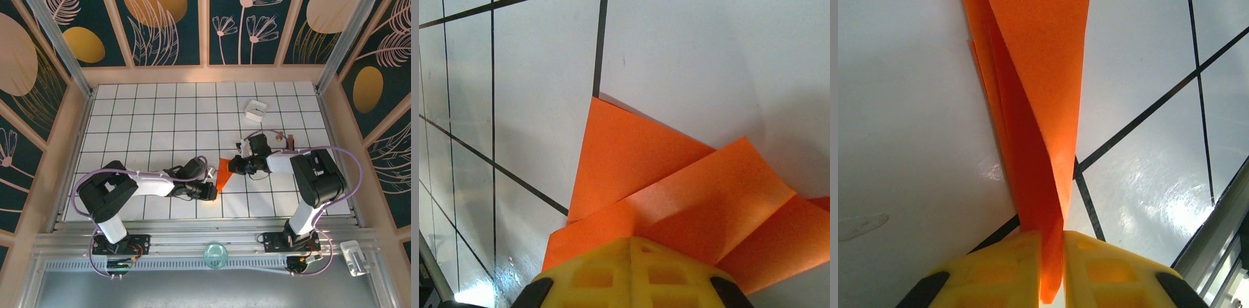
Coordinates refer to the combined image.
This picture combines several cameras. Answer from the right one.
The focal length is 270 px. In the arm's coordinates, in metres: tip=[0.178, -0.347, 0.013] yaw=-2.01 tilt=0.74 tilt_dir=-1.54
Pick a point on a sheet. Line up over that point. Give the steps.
Sheet: at (1034, 82)
Where the gripper would land: (1050, 243)
Offset right in the picture ≈ -0.009 m
Offset up in the picture ≈ 0.053 m
Picture right, in the arm's axes = (cos(yaw), sin(yaw)) = (cos(-2.01), sin(-2.01)) = (-0.425, -0.905)
Picture up, in the arm's axes = (-sin(yaw), cos(yaw)) = (0.905, -0.425)
Move = offset right * picture right + offset up * picture up = -0.009 * (-0.425, -0.905) + 0.053 * (0.905, -0.425) = (0.052, -0.014) m
Target = tip + move = (0.178, -0.347) + (0.052, -0.014) = (0.230, -0.361) m
Length of the move = sqrt(0.052^2 + (-0.014)^2) = 0.054 m
Lined up to begin with (within 0.02 m)? 0.054 >= 0.02, so no
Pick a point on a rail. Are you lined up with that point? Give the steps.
Rail: at (1233, 218)
Where the gripper would land: (1050, 243)
Offset right in the picture ≈ 0.197 m
Offset up in the picture ≈ -0.046 m, after correcting for the viewing angle (in raw pixels, the point is above the landing spot)
Picture right, in the arm's axes = (cos(yaw), sin(yaw)) = (cos(-2.01), sin(-2.01)) = (-0.425, -0.905)
Picture up, in the arm's axes = (-sin(yaw), cos(yaw)) = (0.905, -0.425)
Move = offset right * picture right + offset up * picture up = 0.197 * (-0.425, -0.905) + (-0.046) * (0.905, -0.425) = (-0.125, -0.159) m
Target = tip + move = (0.178, -0.347) + (-0.125, -0.159) = (0.053, -0.506) m
Length of the move = sqrt((-0.125)^2 + (-0.159)^2) = 0.202 m
Lined up (within 0.02 m)? 0.202 >= 0.02, so no
